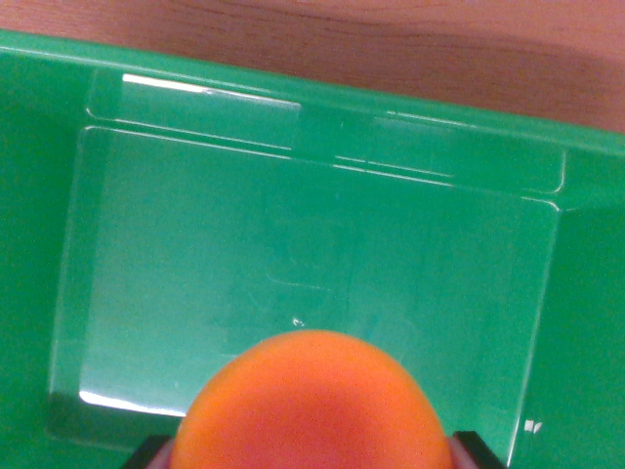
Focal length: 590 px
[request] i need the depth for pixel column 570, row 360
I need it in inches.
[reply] About 15.6 inches.
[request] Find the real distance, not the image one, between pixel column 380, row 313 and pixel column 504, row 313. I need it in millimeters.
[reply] About 90 millimeters.
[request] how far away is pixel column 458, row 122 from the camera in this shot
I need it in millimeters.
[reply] About 296 millimeters.
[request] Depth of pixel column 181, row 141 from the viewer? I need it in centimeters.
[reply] About 42.0 centimeters.
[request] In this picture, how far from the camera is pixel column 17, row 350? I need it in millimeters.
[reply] About 392 millimeters.
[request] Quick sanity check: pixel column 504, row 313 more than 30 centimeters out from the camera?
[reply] Yes.
